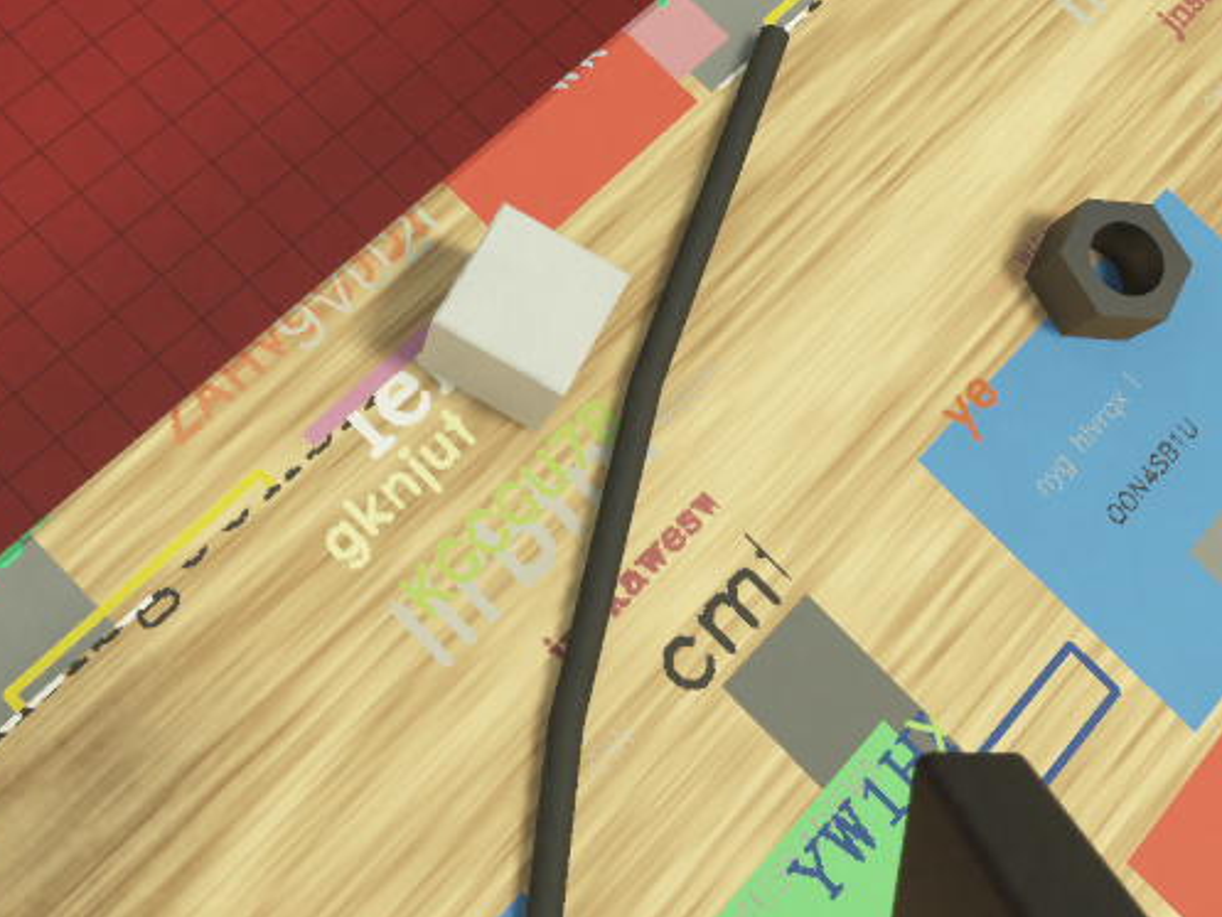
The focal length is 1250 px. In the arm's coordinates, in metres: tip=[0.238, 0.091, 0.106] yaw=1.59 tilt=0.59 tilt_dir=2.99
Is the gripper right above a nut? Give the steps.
Nut: at (1129, 254)
Where the gripper would land: (358, 797)
Gap right in the image ≈ 0.160 m
Gap up in the image ≈ 0.113 m
Image right, in the arm's axes = (cos(yaw), sin(yaw)) = (cos(1.59), sin(1.59)) = (-0.019, 1.000)
Image up, in the arm's axes = (-sin(yaw), cos(yaw)) = (-1.000, -0.019)
Move = gap right × image right + gap up × image up = 0.160 × (-0.019, 1.000) + 0.113 × (-1.000, -0.019) = (-0.116, 0.158) m
New position = tip + move = (0.238, 0.091) + (-0.116, 0.158) = (0.122, 0.249) m
Length of the move = √((-0.116)² + 0.158²) = 0.196 m
Lined up (within 0.02 m)? 0.196 ≥ 0.02, so no
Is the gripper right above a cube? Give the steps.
Cube: at (522, 318)
Where the gripper would land: (358, 797)
Gap right in the image ≈ 0.026 m
Gap up in the image ≈ 0.083 m
Image right, in the arm's axes = (cos(yaw), sin(yaw)) = (cos(1.59), sin(1.59)) = (-0.019, 1.000)
Image up, in the arm's axes = (-sin(yaw), cos(yaw)) = (-1.000, -0.019)
Move = gap right × image right + gap up × image up = 0.026 × (-0.019, 1.000) + 0.083 × (-1.000, -0.019) = (-0.083, 0.024) m
New position = tip + move = (0.238, 0.091) + (-0.083, 0.024) = (0.155, 0.115) m
Length of the move = √((-0.083)² + 0.024²) = 0.086 m
Lined up (within 0.02 m)? 0.086 ≥ 0.02, so no
